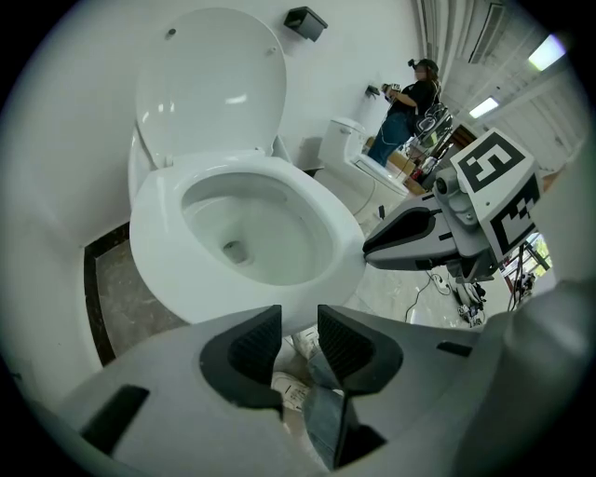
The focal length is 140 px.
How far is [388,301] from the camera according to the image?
73.3 cm

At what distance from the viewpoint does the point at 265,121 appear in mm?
333

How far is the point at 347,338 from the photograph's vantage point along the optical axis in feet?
0.230

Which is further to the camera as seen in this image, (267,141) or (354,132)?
(354,132)

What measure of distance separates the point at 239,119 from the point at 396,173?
1760mm

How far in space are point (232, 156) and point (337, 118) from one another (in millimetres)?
892

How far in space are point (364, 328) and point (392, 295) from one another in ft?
3.184

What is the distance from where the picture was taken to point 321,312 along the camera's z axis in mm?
99

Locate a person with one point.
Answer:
(405,103)

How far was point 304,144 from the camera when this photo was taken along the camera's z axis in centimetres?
103.2

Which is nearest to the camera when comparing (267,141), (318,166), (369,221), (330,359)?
(330,359)

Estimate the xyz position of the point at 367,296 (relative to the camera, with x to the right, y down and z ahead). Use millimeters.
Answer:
(402, 334, 713)

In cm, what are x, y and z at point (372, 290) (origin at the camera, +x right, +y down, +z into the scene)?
(45.8, 31.4, 75.1)

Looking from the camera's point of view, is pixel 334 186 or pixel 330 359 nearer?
pixel 330 359

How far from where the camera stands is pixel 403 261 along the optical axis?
4.52 inches

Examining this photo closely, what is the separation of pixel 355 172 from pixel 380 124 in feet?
6.078

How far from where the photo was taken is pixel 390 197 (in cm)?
84.2

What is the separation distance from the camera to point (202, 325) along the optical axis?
0.064m
